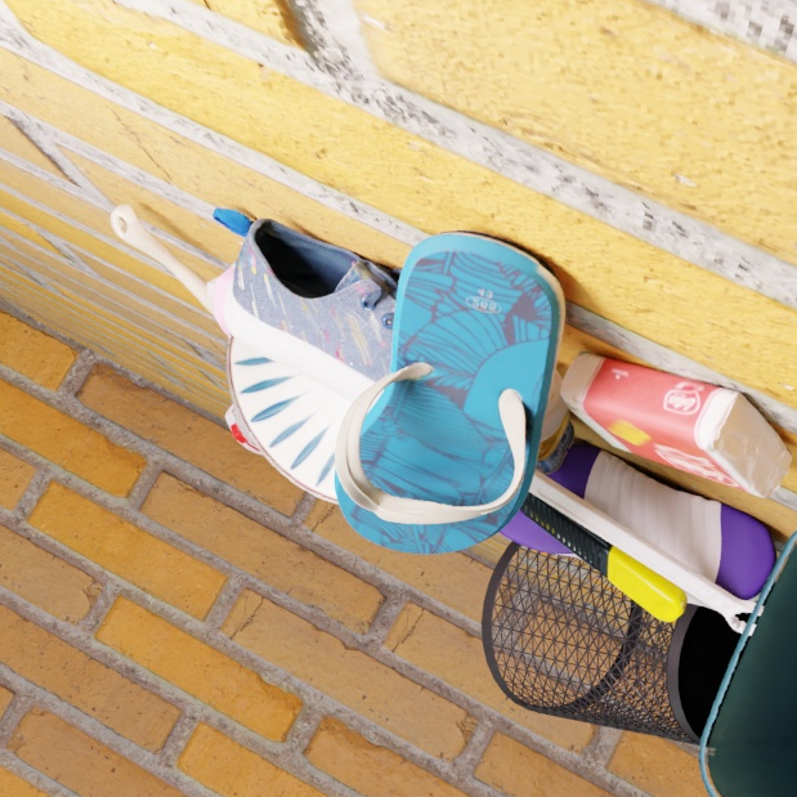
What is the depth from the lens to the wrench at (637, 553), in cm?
83.1
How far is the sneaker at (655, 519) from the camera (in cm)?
95.1
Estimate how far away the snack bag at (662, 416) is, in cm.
65.9
